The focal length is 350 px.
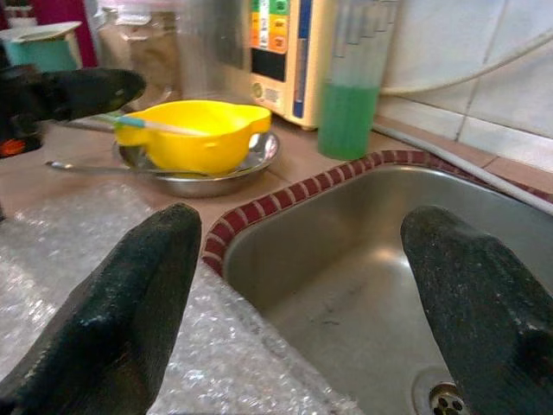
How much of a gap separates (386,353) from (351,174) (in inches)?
8.01

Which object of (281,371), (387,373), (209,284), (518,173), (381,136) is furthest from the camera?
(381,136)

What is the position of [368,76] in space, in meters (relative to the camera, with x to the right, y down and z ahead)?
(0.095, -0.130, 0.354)

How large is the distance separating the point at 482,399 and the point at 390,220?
0.400 metres

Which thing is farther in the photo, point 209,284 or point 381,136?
point 381,136

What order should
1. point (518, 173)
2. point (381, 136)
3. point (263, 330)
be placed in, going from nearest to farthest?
point (263, 330) < point (518, 173) < point (381, 136)

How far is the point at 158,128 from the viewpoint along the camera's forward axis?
0.297 m

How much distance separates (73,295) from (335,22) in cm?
35.7

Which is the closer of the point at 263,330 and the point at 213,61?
the point at 263,330

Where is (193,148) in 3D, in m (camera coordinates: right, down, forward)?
(-0.071, -0.046, 0.295)

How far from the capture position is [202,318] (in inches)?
7.00

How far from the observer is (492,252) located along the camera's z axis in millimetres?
69

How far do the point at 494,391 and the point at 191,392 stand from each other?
4.74 inches

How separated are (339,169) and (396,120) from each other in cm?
20.1

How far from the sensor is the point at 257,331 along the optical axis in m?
0.175

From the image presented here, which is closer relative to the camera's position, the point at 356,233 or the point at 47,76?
the point at 47,76

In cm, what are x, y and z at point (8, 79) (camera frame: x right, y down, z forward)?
(-15.2, -6.9, 19.5)

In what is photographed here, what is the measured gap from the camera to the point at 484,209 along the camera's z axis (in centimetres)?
39.1

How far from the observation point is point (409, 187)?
431mm

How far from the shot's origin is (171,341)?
0.079 m

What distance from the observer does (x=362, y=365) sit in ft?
1.198

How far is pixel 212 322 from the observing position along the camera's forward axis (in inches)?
6.94

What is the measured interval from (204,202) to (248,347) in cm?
16.7
